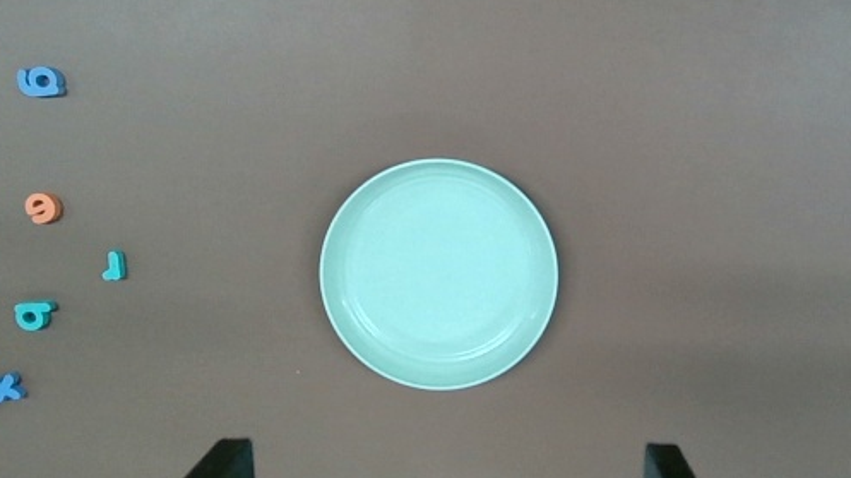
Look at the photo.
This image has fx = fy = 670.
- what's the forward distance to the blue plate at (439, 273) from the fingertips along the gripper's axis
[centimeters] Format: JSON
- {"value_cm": 40.9}
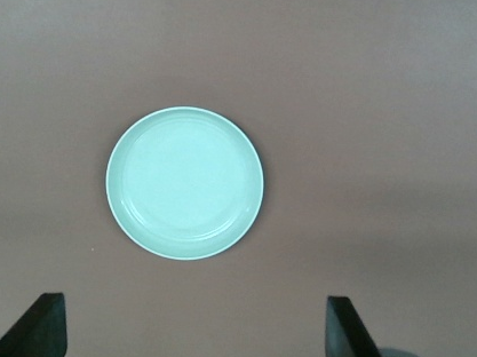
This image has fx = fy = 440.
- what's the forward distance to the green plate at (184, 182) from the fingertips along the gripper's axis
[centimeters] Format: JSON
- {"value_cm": 41.5}
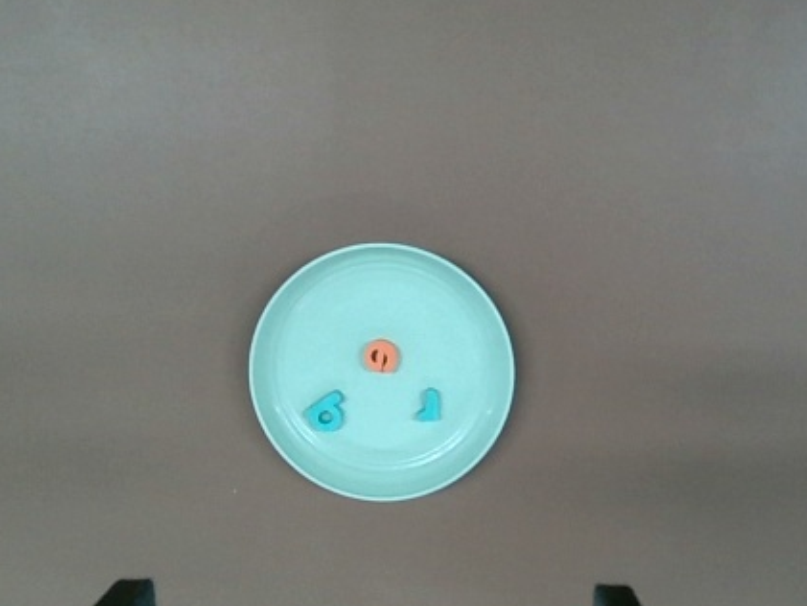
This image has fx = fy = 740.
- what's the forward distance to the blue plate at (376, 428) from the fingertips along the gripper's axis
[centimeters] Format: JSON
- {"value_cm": 41.7}
